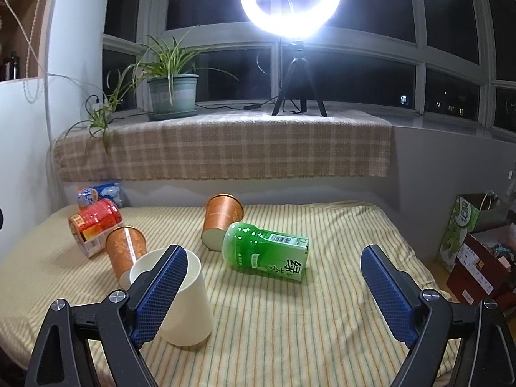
Physically, the green bottle at (277, 253) is about 11.3 cm in length.
The distance from the camera to the striped cloth at (311, 352) is 19.7 cm.
The camera is separated from the white cup at (187, 322) by 18.4 cm.
Seen from the camera, the red can at (91, 225) lies at a depth of 30.2 cm.
